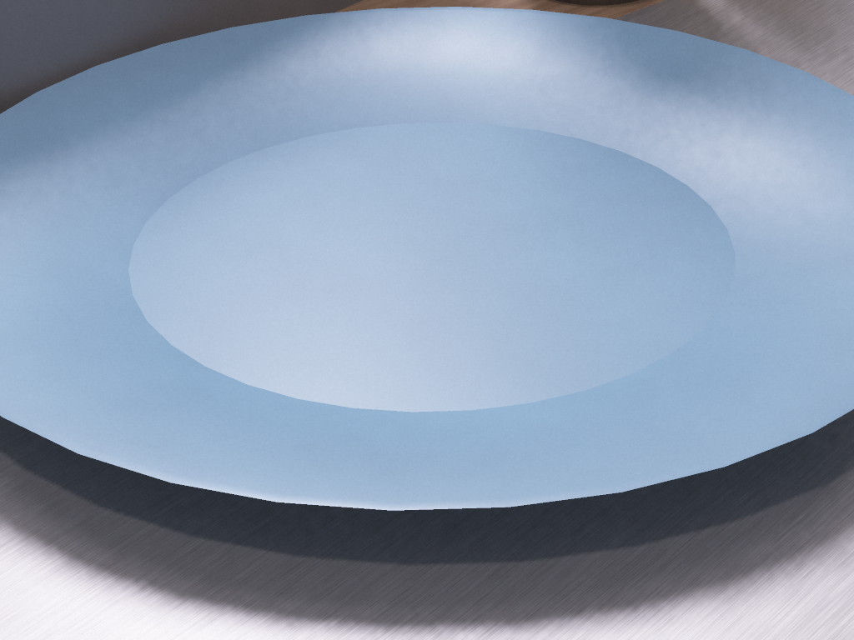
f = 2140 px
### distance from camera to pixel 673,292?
Approximately 52.6 centimetres.

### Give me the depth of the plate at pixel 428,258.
Approximately 54.3 centimetres.

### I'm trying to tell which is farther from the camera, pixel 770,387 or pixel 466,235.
Pixel 466,235.

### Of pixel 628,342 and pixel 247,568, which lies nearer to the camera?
Pixel 247,568.

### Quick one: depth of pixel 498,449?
Approximately 45.3 centimetres.

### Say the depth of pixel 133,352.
Approximately 49.8 centimetres.

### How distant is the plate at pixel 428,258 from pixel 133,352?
Approximately 8.6 centimetres.

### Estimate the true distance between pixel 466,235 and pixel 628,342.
Approximately 6.7 centimetres.

